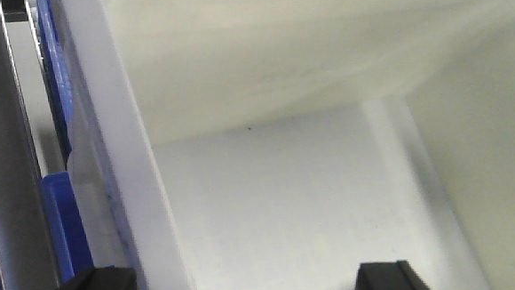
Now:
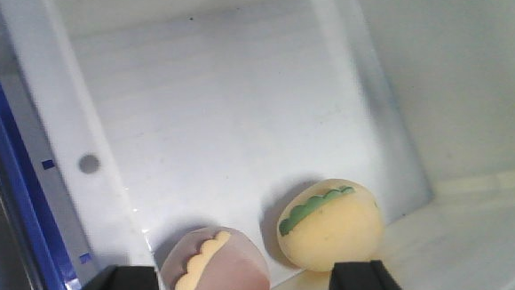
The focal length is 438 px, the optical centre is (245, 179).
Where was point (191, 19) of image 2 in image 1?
[249, 128]
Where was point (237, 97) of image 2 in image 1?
[292, 201]
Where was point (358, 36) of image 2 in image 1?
[409, 139]
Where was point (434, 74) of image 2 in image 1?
[492, 179]
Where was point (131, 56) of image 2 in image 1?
[194, 164]
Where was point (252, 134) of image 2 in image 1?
[307, 238]
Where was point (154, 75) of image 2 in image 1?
[214, 181]
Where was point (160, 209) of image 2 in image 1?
out of view
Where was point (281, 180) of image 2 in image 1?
[337, 286]
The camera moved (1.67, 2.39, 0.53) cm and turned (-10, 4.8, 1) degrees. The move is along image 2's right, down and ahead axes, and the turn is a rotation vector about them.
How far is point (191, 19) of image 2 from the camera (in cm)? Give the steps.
In image 1: (249, 128)
Lens distortion: small
Without the rotation = (249, 128) rotated by (10, -4.8, -1) degrees = (210, 48)
Disparity in y = 48 − 19 = 29 px
Pixels from centre = 48 − 179 = -131 px
Depth = (focal length × move down − pixels from centre × move ahead) / disparity = (438 × 2.39 − (-131) × 0.53) / 29 = (1046.82 − (-69.43)) / 29 = 1116.25 / 29 = 38.5 cm
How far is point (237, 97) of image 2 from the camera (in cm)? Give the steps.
In image 1: (292, 201)
Lens distortion: small
Without the rotation = (292, 201) rotated by (10, -4.8, -1) degrees = (255, 124)
Disparity in y = 124 − 97 = 27 px
Pixels from centre = 124 − 179 = -55 px
Depth = (focal length × move down − pixels from centre × move ahead) / disparity = (438 × 2.39 − (-55) × 0.53) / 27 = (1046.82 − (-29.15)) / 27 = 1075.97 / 27 = 39.9 cm
